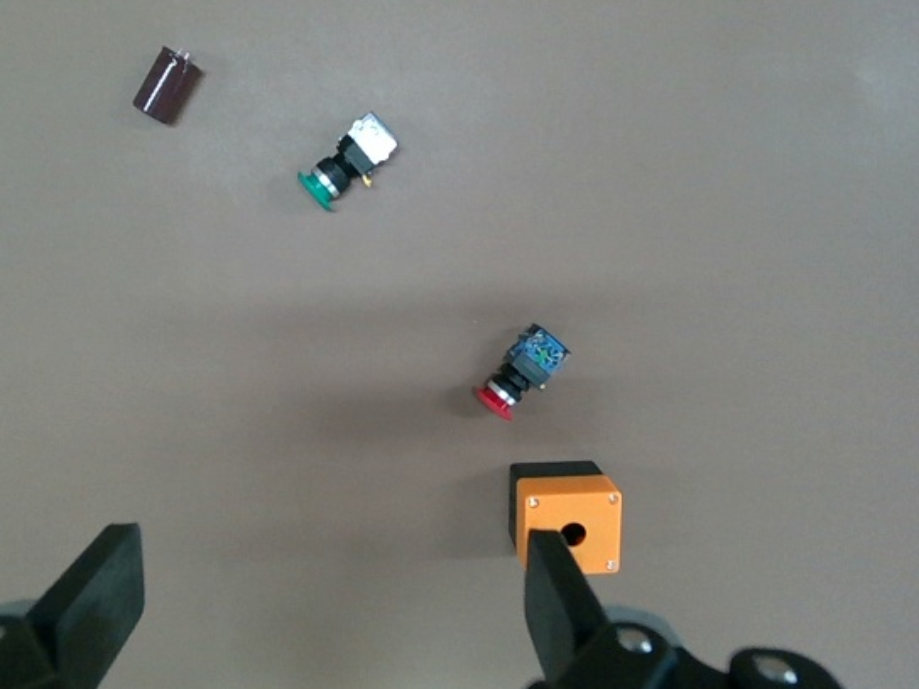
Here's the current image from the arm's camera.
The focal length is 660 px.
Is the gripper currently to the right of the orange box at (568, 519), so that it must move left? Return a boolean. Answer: False
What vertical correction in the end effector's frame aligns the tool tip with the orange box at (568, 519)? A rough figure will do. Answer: Down 15 cm
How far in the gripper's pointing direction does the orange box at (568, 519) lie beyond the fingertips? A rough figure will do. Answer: 34 cm
